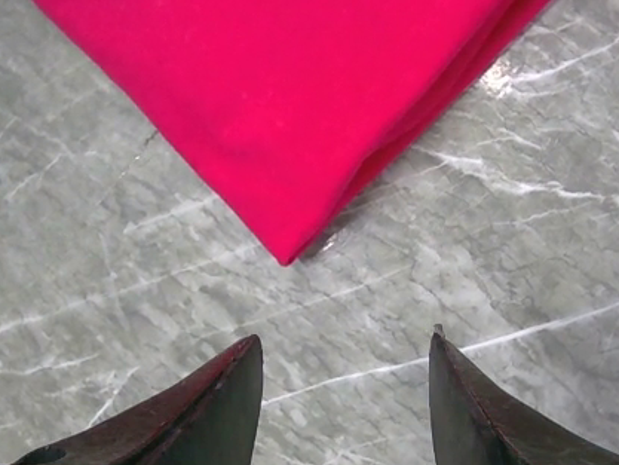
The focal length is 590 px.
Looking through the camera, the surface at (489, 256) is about 245mm away.
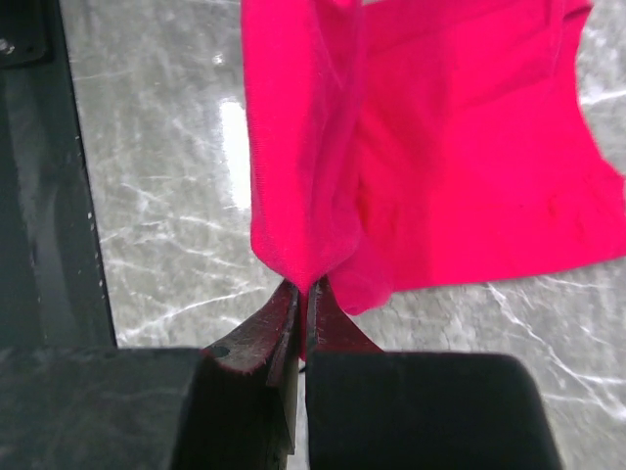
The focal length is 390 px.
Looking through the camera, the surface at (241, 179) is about 345mm away.
